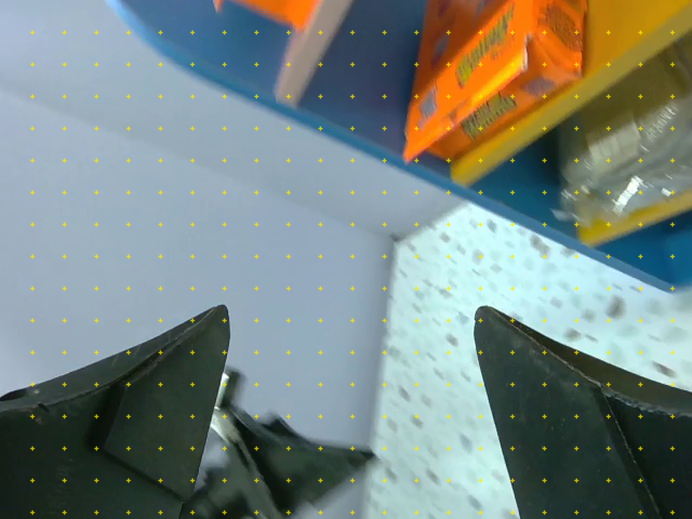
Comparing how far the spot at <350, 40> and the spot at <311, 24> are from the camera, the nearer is the spot at <311, 24>.
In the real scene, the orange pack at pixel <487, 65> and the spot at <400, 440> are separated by 64 cm, point to point.
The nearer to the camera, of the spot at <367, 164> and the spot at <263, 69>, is the spot at <263, 69>.
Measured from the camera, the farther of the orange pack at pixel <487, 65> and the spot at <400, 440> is the spot at <400, 440>.
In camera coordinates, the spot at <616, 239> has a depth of 37 cm.
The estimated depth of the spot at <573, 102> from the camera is 22 cm.
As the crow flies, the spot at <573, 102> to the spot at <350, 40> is 15 cm.
